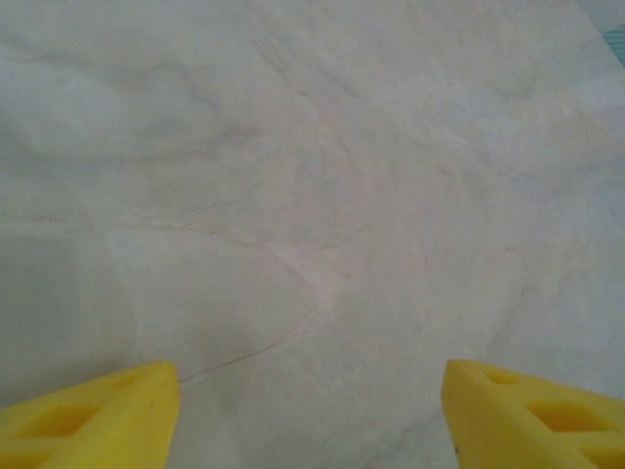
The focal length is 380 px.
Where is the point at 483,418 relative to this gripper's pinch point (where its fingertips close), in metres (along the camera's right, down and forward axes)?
(0.034, 0.000, -0.019)

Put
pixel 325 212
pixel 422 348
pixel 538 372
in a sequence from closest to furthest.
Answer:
pixel 325 212 < pixel 422 348 < pixel 538 372

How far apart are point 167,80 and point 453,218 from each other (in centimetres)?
14.2

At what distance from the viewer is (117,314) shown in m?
0.094

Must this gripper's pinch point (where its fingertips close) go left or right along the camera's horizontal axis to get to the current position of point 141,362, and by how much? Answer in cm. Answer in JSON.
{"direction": "left", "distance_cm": 4.3}

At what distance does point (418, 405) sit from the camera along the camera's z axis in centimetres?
15.8

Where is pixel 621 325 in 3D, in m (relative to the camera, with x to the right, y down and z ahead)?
(0.271, 0.078, 0.327)

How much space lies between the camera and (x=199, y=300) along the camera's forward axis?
0.107 meters

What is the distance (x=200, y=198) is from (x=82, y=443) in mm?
68

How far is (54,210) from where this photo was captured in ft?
0.290

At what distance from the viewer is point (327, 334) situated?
13.4 cm

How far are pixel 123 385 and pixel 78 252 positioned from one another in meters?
0.034

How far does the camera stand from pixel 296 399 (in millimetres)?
123

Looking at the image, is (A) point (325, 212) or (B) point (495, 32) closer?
(A) point (325, 212)

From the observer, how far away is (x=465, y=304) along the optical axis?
0.611 feet

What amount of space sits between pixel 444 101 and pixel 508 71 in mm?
85

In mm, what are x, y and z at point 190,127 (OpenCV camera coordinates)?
(-34, -31, 111)

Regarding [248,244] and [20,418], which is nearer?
[20,418]

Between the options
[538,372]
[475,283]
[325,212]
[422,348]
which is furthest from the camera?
[538,372]

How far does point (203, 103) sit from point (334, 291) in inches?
2.98

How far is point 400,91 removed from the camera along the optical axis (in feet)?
0.566

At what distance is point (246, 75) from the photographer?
0.407ft

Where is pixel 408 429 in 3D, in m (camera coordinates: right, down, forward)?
(0.041, 0.078, 0.154)

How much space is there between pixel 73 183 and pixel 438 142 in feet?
0.515

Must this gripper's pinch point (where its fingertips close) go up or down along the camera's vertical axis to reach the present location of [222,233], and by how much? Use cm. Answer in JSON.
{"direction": "up", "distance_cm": 3.6}

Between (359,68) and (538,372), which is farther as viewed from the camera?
(538,372)

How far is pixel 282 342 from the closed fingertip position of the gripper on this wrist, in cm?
3.1
